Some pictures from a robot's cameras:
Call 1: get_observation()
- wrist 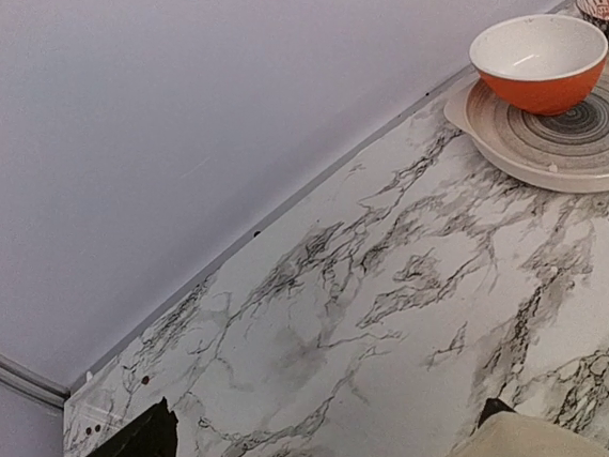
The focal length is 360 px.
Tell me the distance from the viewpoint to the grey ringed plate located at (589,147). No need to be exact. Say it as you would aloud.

eight inches

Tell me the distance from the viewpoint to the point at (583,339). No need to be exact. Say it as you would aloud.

six inches

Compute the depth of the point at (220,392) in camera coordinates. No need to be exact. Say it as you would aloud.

ten inches

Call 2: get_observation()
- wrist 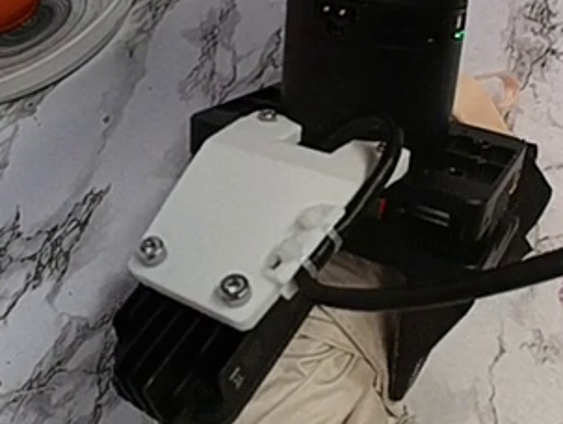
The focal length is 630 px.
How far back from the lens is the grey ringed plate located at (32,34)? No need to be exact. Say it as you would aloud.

seventeen inches

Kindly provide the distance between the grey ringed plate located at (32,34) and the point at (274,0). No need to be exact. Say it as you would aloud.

seven inches

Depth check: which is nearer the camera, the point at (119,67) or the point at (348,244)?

the point at (348,244)

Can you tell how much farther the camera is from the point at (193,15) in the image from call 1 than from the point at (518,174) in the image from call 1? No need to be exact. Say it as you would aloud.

two inches

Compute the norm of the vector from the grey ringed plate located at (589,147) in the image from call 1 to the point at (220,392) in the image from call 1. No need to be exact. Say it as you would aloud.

thirteen inches

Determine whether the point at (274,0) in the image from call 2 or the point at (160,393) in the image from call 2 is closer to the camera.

the point at (160,393) in the image from call 2

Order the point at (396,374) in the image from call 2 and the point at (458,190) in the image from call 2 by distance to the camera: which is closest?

the point at (458,190) in the image from call 2

